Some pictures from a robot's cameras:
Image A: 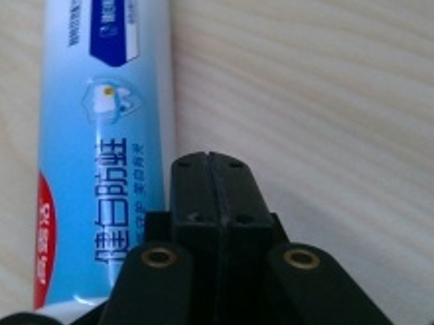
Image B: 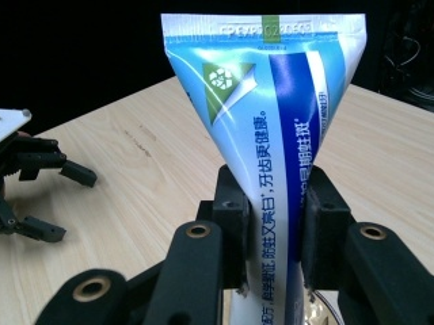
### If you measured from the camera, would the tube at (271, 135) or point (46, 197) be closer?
The tube at (271, 135).

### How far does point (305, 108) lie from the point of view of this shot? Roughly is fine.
3 inches.

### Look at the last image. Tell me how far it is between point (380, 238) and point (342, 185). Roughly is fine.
11 inches.

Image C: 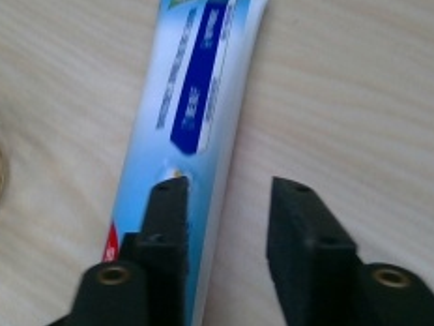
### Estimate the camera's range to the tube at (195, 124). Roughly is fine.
7 inches.

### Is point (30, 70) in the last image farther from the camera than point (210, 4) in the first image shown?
Yes.

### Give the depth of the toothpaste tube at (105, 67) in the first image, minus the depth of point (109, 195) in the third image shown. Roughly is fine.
-2 inches.

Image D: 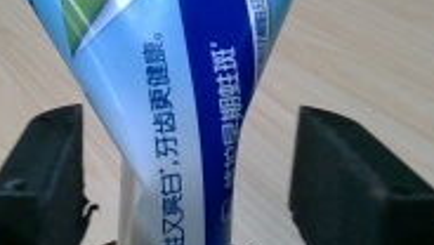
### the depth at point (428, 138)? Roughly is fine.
12 inches.

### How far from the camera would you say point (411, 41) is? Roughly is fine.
14 inches.

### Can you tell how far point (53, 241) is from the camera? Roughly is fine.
3 inches.

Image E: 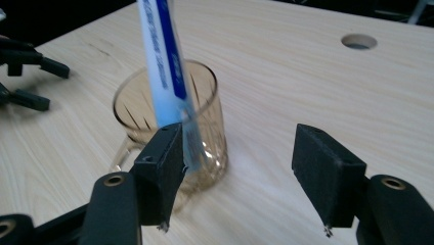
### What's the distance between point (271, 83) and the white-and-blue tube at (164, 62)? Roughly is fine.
8 inches.

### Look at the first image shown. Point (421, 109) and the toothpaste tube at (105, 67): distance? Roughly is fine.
4 inches.

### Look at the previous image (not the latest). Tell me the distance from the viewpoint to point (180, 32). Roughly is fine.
3 inches.

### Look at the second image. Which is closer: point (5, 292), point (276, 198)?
Point (276, 198).

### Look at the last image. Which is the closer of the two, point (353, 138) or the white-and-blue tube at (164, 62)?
The white-and-blue tube at (164, 62).

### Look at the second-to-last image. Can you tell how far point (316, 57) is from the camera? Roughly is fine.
13 inches.

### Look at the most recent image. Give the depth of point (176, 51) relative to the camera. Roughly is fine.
6 inches.

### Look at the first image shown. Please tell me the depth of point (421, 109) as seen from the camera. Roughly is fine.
6 inches.

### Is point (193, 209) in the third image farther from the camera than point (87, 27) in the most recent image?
No.

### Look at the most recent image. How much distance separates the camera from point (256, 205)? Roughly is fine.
8 inches.

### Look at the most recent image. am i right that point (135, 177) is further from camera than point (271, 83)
No.

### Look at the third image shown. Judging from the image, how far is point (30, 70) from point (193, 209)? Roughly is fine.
5 inches.

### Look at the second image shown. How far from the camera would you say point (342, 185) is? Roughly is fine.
12 inches.

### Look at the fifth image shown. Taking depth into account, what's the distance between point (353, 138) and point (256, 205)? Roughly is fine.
5 inches.

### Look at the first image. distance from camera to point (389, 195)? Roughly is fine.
6 inches.

